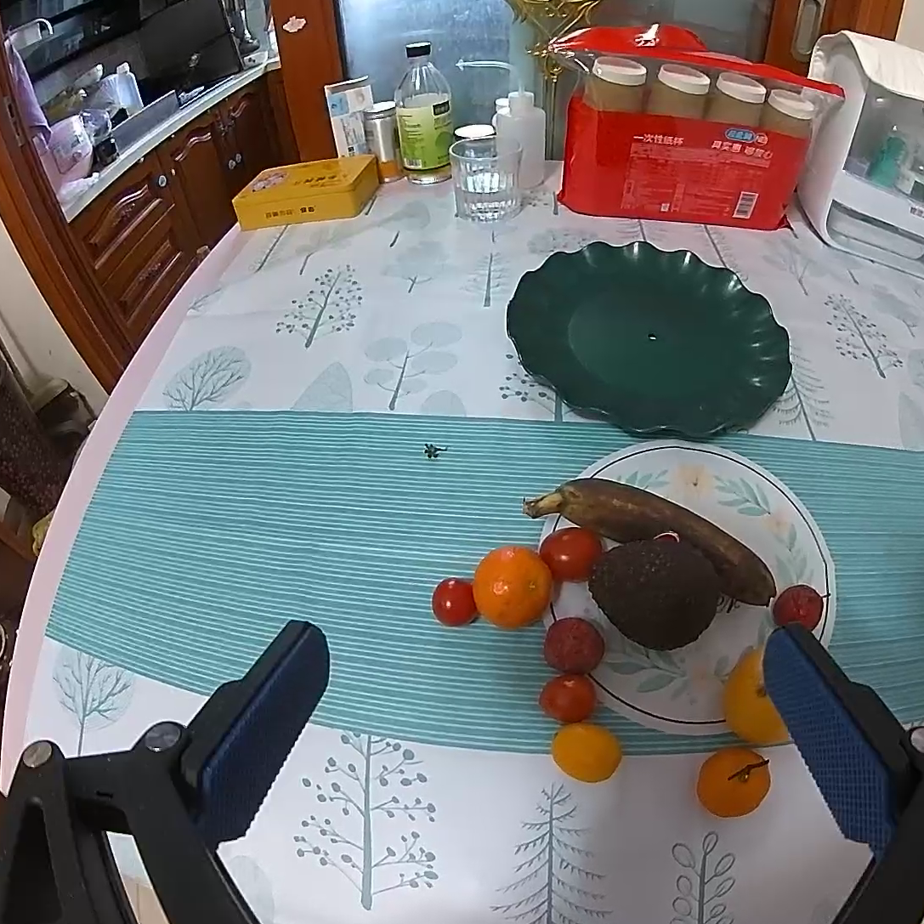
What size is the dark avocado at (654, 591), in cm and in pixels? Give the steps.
Actual size ≈ 5.9 cm
Opposite edges: (630, 639), (679, 542)
Apparent size = √((679 − 630)² + (639 − 542)²) = 109 px
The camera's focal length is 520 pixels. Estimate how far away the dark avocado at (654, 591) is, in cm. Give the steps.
Depth = focal length × actual size ÷ apparent size = 520 × 5.9 ÷ 109 = 28.1 cm
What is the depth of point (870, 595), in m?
0.31
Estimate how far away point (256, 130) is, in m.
1.50
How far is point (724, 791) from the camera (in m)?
0.22
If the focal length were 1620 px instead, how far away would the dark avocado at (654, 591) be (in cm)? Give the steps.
Depth = focal length × actual size ÷ apparent size = 1620 × 5.9 ÷ 109 = 87.7 cm
